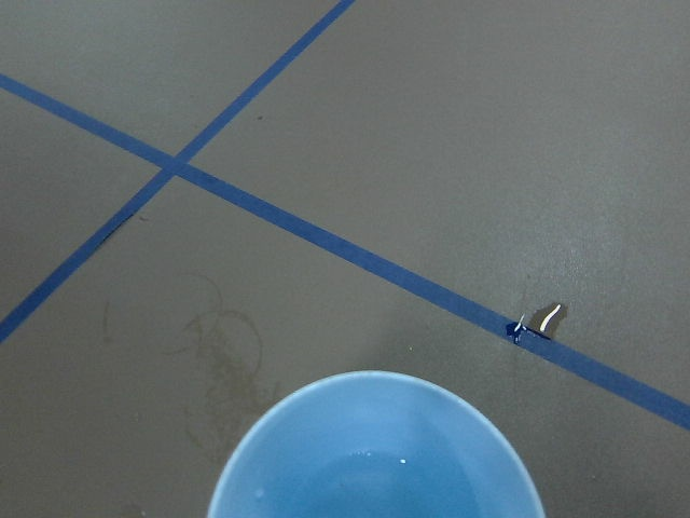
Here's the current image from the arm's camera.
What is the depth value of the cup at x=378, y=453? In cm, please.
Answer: Measured from the camera, the cup at x=378, y=453 is 19.1 centimetres away.
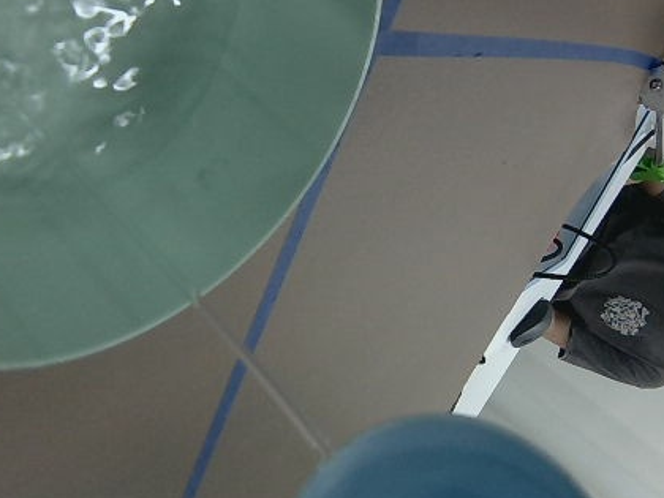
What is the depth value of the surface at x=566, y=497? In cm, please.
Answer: Measured from the camera, the surface at x=566, y=497 is 13.8 centimetres away.
